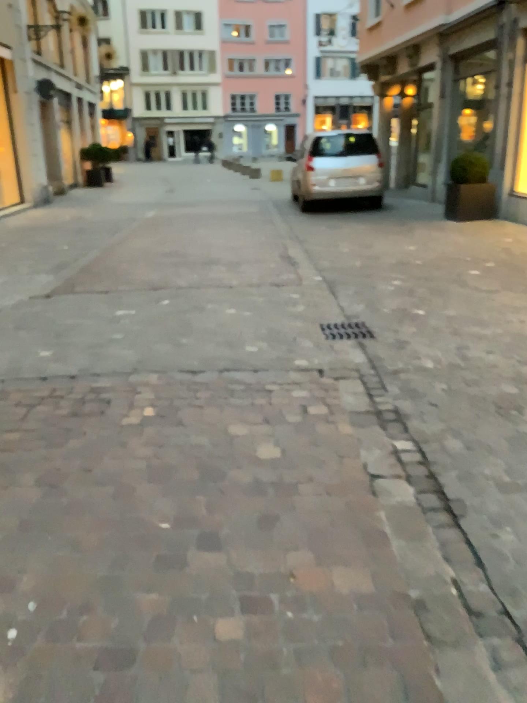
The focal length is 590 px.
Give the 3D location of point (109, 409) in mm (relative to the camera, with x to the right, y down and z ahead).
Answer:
(-811, 348, 3131)

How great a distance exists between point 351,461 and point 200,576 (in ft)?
3.05

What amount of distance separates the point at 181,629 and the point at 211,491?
0.71m

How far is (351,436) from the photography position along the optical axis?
2795mm

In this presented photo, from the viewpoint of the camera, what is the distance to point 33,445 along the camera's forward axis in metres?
2.77

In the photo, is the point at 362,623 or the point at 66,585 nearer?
the point at 362,623

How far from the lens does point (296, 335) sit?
4.29 metres

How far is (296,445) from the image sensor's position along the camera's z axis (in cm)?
272

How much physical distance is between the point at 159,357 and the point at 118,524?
72.4 inches

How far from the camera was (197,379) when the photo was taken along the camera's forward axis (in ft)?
11.5

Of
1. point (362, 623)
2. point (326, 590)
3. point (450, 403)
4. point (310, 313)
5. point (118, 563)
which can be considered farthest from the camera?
point (310, 313)

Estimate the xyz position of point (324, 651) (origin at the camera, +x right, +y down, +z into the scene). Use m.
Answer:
(0.17, 0.84, 1.60)

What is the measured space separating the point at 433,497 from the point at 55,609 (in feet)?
4.61

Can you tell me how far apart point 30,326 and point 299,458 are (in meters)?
3.02

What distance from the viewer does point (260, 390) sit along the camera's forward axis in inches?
131

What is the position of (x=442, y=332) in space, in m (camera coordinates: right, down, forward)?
(1.29, -0.08, 4.23)

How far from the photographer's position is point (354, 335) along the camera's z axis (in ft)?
14.0

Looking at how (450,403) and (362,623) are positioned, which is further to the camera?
(450,403)

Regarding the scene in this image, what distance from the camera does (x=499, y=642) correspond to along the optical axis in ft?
5.34

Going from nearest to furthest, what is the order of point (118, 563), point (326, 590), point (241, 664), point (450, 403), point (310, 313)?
point (241, 664) → point (326, 590) → point (118, 563) → point (450, 403) → point (310, 313)

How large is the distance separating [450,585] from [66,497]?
1.47 m

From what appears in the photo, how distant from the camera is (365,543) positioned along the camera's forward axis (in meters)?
2.04
